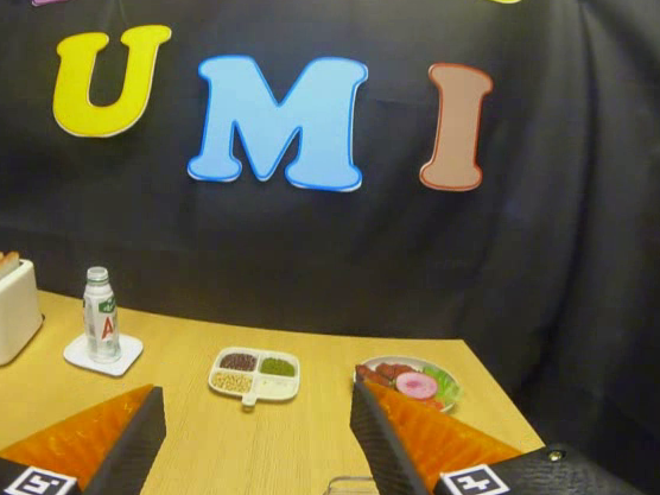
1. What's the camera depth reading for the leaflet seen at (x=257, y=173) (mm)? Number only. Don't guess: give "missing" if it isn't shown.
missing
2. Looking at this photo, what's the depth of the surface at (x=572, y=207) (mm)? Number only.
702
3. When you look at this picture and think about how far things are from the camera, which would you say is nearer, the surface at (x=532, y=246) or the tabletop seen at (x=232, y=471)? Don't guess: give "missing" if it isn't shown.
tabletop seen at (x=232, y=471)
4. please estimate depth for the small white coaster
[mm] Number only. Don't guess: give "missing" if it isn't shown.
602
